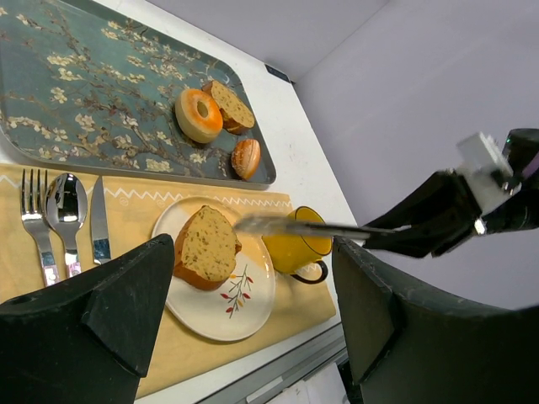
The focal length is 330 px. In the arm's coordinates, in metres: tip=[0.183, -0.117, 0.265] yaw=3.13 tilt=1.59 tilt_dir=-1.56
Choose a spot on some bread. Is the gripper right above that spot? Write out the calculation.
Bread: at (206, 246)
Where the gripper would land: (59, 358)
Offset right in the image: about 0.113 m
Offset up in the image: about 0.155 m
Image right, in the arm's axes = (cos(yaw), sin(yaw)) = (cos(3.13), sin(3.13)) = (-1.000, 0.012)
Image up, in the arm's axes = (-sin(yaw), cos(yaw)) = (-0.012, -1.000)
Move = offset right * image right + offset up * image up = 0.113 * (-1.000, 0.012) + 0.155 * (-0.012, -1.000) = (-0.115, -0.154) m
Goal = tip + move = (0.183, -0.117) + (-0.115, -0.154) = (0.068, -0.271) m
Length of the move = sqrt((-0.115)^2 + (-0.154)^2) = 0.192 m
Lined up (within 0.02 m)? 0.192 >= 0.02, so no
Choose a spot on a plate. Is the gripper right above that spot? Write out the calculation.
Plate: at (229, 313)
Where the gripper would land: (59, 358)
Offset right in the image: about 0.176 m
Offset up in the image: about 0.091 m
Image right, in the arm's axes = (cos(yaw), sin(yaw)) = (cos(3.13), sin(3.13)) = (-1.000, 0.012)
Image up, in the arm's axes = (-sin(yaw), cos(yaw)) = (-0.012, -1.000)
Move = offset right * image right + offset up * image up = 0.176 * (-1.000, 0.012) + 0.091 * (-0.012, -1.000) = (-0.177, -0.089) m
Goal = tip + move = (0.183, -0.117) + (-0.177, -0.089) = (0.006, -0.206) m
Length of the move = sqrt((-0.177)^2 + (-0.089)^2) = 0.198 m
Lined up (within 0.02 m)? 0.198 >= 0.02, so no
